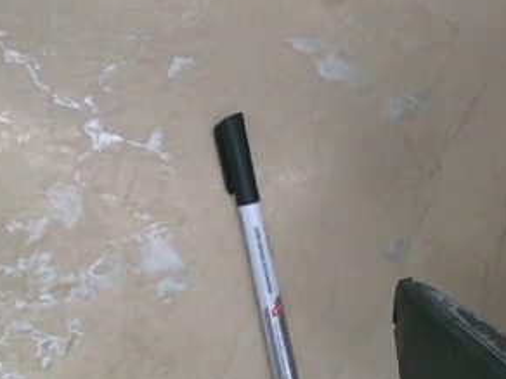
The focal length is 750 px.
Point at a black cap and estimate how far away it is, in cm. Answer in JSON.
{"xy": [234, 149], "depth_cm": 34.1}
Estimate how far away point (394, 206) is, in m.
0.35
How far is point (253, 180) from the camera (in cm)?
34.4
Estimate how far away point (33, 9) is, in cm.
34.3
